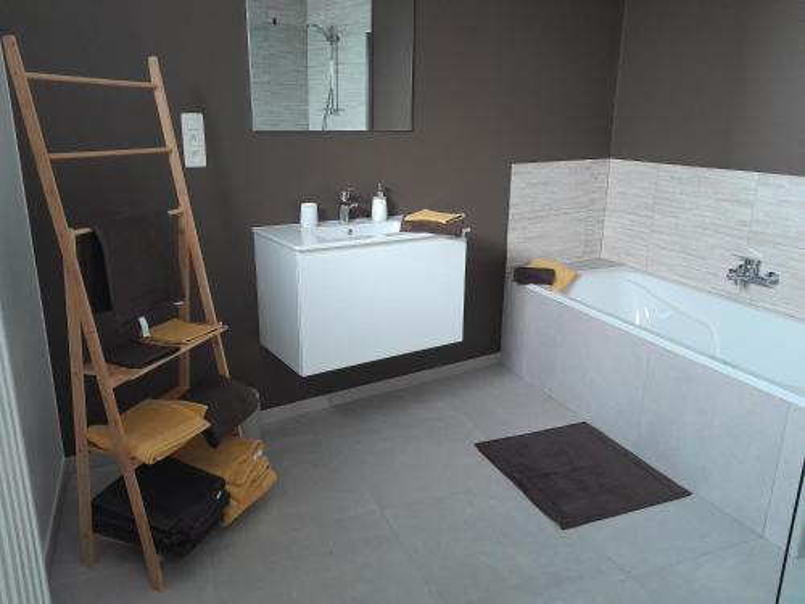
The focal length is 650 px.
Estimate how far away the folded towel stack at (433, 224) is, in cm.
262.3
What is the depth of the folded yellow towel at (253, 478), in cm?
212.1
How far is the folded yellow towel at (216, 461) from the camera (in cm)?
212.9
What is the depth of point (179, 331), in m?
2.08
